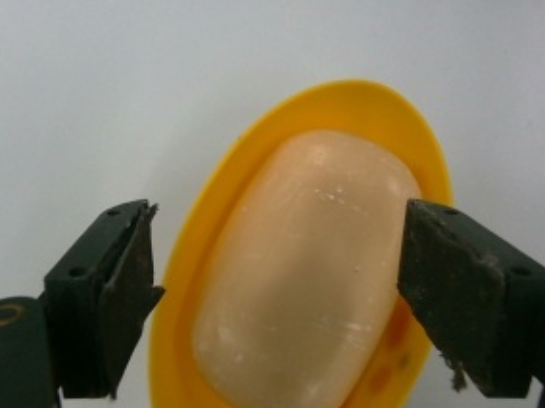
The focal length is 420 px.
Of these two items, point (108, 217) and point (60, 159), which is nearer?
point (108, 217)

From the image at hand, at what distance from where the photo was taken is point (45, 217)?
0.591ft

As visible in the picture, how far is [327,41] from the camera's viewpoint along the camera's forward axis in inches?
8.25

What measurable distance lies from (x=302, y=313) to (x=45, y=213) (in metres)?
0.123

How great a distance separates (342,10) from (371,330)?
0.159 metres

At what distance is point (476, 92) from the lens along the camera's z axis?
0.207m

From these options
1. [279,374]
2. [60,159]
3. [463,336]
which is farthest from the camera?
[60,159]

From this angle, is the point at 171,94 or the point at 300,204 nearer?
the point at 300,204

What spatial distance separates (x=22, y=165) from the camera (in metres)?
0.185

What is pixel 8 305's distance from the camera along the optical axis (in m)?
0.065

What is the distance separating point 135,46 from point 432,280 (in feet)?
0.591

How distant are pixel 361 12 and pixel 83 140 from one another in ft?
0.502

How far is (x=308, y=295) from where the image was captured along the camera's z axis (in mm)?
144

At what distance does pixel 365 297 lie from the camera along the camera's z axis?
0.143 meters

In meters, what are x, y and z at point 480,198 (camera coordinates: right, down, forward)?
(0.094, -0.003, 0.194)

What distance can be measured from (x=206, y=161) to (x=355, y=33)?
10.1 cm

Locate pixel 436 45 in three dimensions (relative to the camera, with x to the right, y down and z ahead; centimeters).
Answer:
(8.2, -8.0, 21.2)

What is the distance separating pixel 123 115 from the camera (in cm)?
19.4

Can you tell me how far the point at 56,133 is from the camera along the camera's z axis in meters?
0.190

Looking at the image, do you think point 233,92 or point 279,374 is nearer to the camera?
point 279,374

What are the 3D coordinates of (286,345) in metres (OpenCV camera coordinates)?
(0.005, 0.047, 0.139)

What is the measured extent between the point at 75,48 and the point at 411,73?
0.167 m

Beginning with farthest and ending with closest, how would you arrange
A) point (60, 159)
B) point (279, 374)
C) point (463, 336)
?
1. point (60, 159)
2. point (279, 374)
3. point (463, 336)
